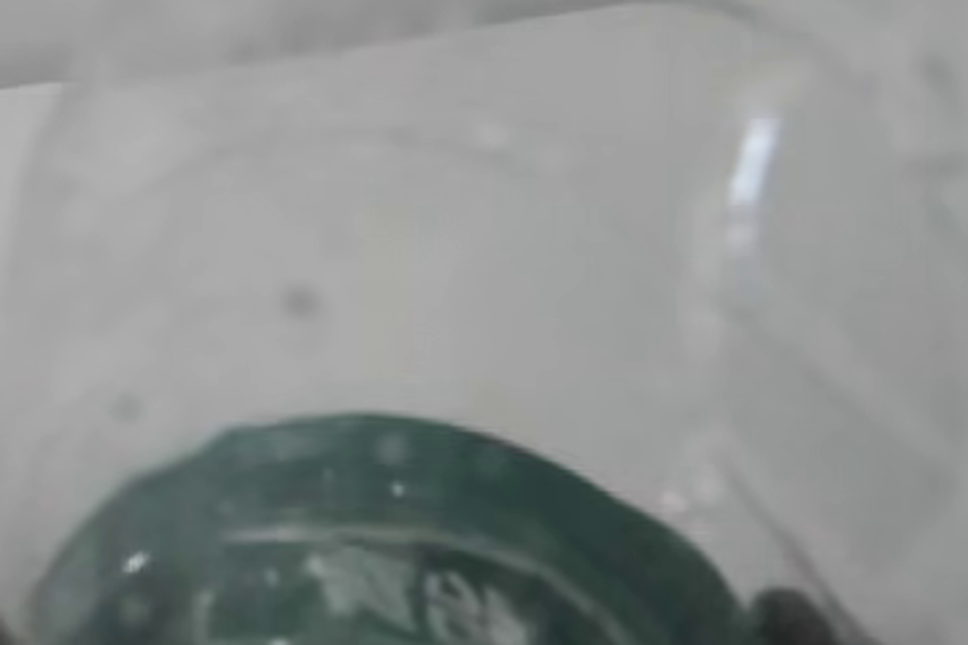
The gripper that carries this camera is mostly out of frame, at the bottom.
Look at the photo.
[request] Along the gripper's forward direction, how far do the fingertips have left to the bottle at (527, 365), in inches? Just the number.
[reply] 5.5
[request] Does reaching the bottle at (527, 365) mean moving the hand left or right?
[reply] right
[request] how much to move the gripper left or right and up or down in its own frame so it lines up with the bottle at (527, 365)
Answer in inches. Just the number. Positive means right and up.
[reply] 1.1, -1.4
